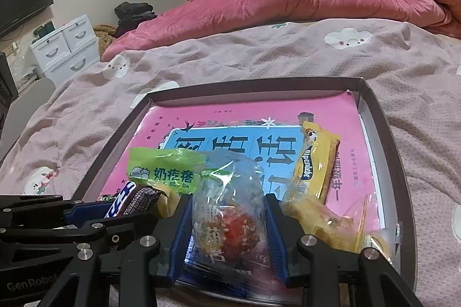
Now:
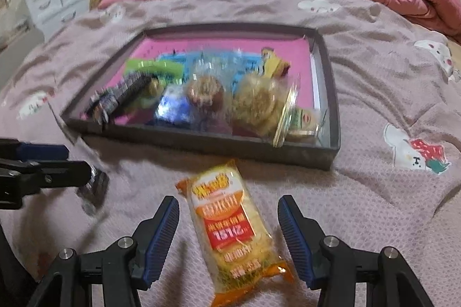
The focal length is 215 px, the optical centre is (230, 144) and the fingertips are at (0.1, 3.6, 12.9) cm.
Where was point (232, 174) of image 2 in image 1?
out of view
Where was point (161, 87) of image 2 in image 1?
[176, 197]
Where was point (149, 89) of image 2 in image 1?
[158, 208]
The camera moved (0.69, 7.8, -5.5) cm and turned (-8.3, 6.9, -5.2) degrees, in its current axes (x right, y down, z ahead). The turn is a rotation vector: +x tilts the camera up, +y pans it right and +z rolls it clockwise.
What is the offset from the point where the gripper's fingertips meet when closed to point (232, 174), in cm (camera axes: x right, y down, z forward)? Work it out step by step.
In image 1: out of view, so can't triangulate
Estimated depth ≈ 15.0 cm
Right of the camera = (x − centre x) × depth / focal length = (232 − 230) × 15.0 / 215 = 0.1 cm
Down from the camera = (y − centre y) × depth / focal length = (174 − 144) × 15.0 / 215 = 2.1 cm
Offset = (right, down, depth) − fingertips = (0.1, 2.1, 15.0) − (0.1, 3.6, 12.9) = (0.0, -1.5, 2.1) cm
Would the fingertips close on that exact spot? no
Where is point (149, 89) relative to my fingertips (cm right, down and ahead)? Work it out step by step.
In image 1: (158, 208)
Lens distortion: too large to triangulate
Estimated depth ≈ 20.7 cm
Right of the camera ≈ -8.4 cm
Down from the camera ≈ -5.8 cm
Offset = (right, down, depth) − fingertips = (-8.4, -5.8, 20.7) − (0.1, 3.6, 12.9) = (-8.5, -9.4, 7.8) cm
Would the fingertips close on that exact spot? no
